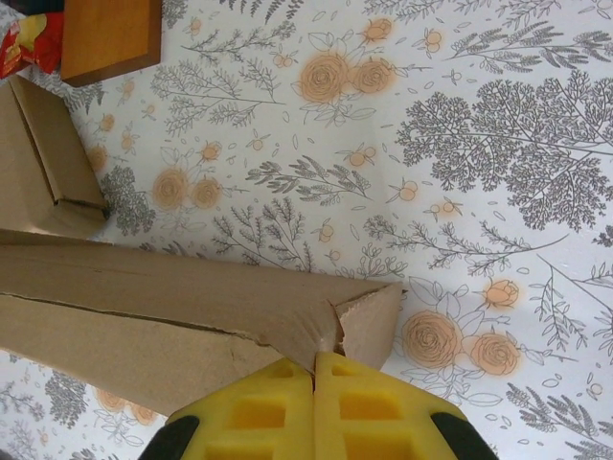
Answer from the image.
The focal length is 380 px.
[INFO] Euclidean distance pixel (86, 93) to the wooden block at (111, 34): 0.072 m
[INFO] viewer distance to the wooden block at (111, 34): 0.379 m
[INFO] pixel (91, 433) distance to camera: 0.349 m
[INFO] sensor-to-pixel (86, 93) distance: 0.407 m
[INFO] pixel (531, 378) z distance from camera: 0.234 m
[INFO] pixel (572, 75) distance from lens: 0.246 m
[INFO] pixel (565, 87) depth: 0.246 m
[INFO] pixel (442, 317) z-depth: 0.256 m
